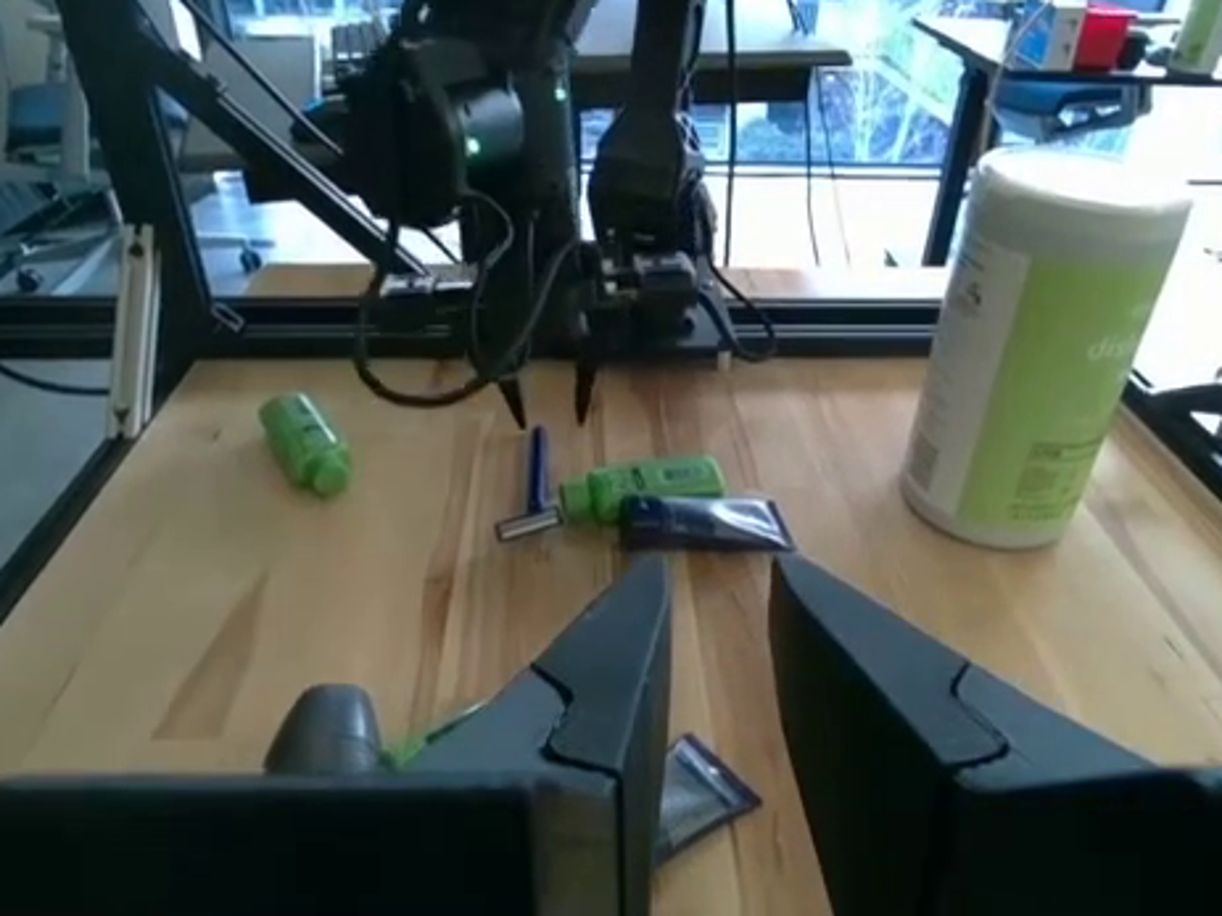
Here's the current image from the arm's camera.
width (the green bottle near [307, 450]) = 3.9 centimetres.
